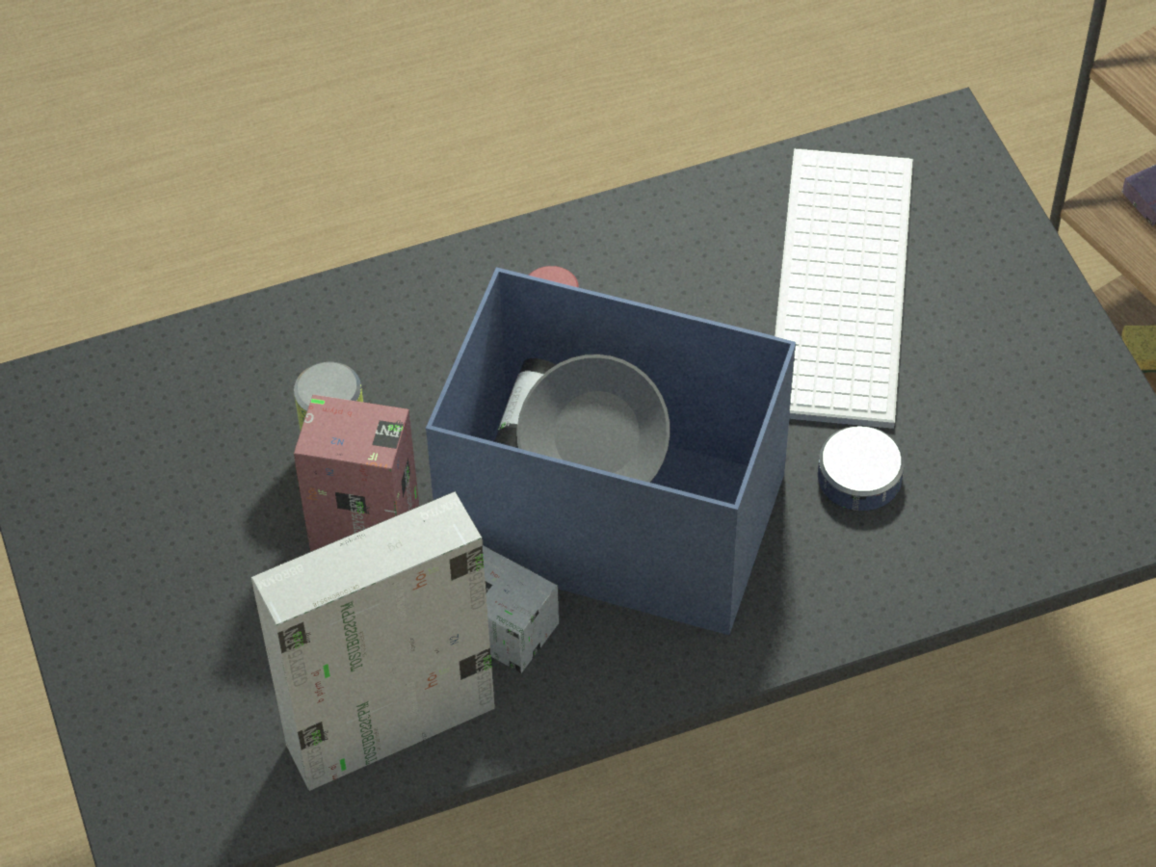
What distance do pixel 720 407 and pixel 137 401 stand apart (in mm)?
610

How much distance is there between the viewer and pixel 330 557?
90.27 inches

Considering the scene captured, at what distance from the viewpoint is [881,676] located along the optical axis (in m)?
3.451

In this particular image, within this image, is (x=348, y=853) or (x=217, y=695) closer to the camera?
(x=217, y=695)

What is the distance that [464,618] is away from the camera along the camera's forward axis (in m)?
2.393

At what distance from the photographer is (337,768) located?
8.169ft

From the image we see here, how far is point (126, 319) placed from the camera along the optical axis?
3.805 meters

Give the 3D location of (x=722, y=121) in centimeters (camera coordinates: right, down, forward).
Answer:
(21.7, -46.8, 400.9)

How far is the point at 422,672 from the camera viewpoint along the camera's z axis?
243.0 cm

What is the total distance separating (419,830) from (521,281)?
100.2 cm

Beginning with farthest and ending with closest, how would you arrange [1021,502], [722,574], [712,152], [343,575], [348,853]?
[712,152]
[348,853]
[1021,502]
[722,574]
[343,575]

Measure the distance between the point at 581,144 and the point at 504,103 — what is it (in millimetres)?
143

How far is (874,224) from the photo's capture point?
2.867 metres

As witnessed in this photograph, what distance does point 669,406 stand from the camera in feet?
8.736

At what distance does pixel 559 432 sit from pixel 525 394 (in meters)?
0.050

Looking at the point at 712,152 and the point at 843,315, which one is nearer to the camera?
the point at 843,315

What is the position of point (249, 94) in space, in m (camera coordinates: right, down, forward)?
(-0.498, -0.515, 4.053)

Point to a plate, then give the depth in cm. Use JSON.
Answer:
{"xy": [597, 417], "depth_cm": 256.7}
